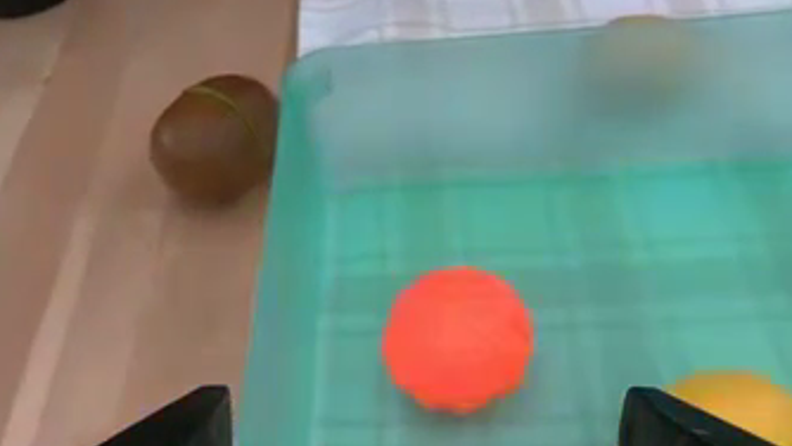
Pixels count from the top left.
What is the depth value of the orange near (456, 349)?
Answer: Close to 10.1 inches.
Could you tell me the width of the orange near (456, 349)?
Answer: Close to 2.0 inches.
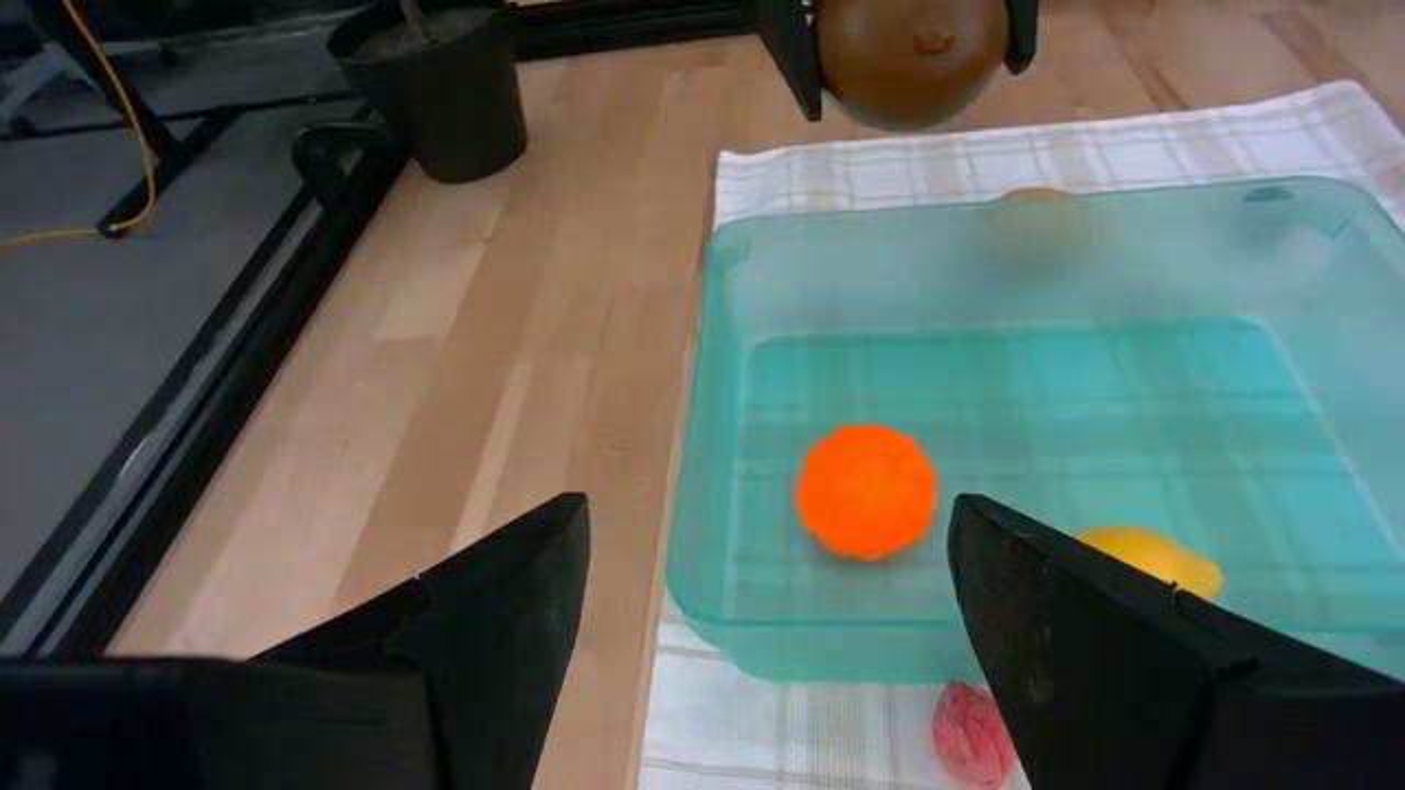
What is the depth value of the orange ribbed toy pumpkin?
Answer: Close to 10.1 inches.
Could you tell me the width of the orange ribbed toy pumpkin?
Answer: Close to 2.0 inches.
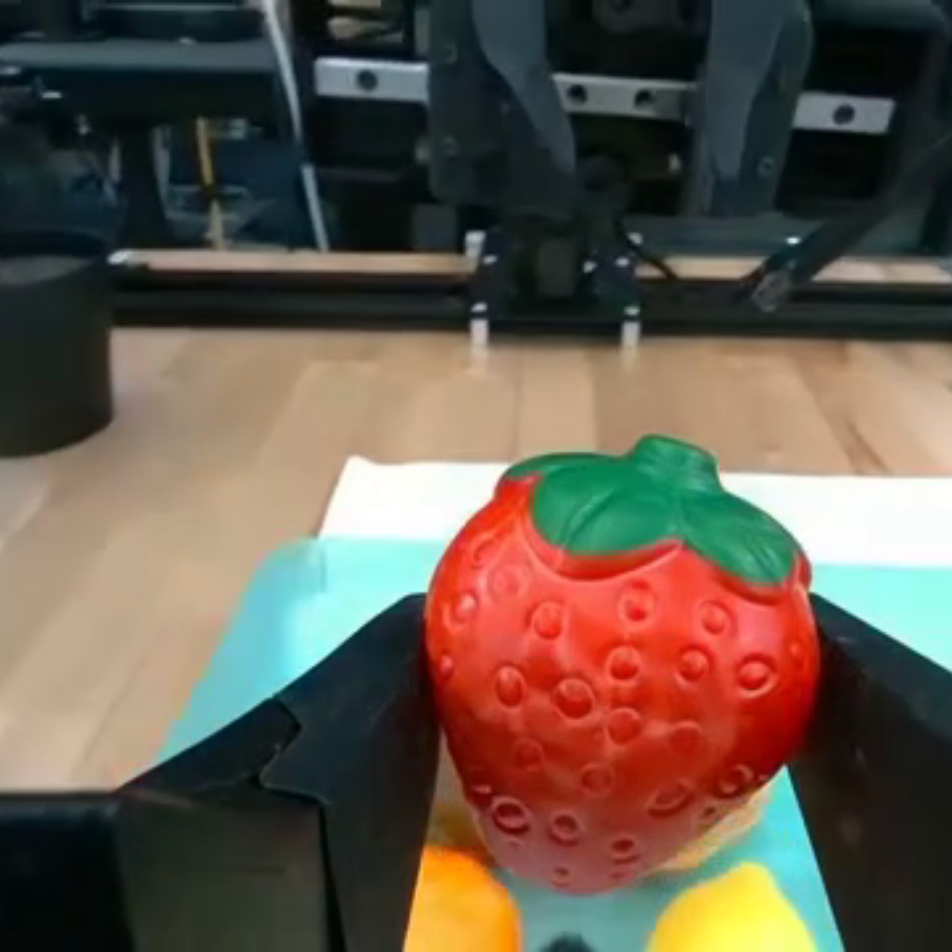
What is the depth value of the strawberry?
Answer: Close to 2.9 inches.
Could you tell me the width of the strawberry?
Answer: Close to 1.5 inches.
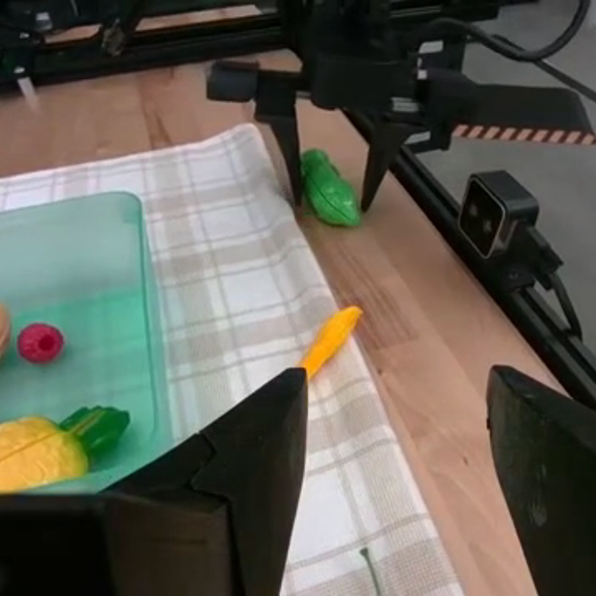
What is the depth value of the small red berry near (42, 341)?
Answer: Close to 11.8 inches.
Could you tell me the width of the small red berry near (42, 341)?
Answer: Close to 0.9 inches.
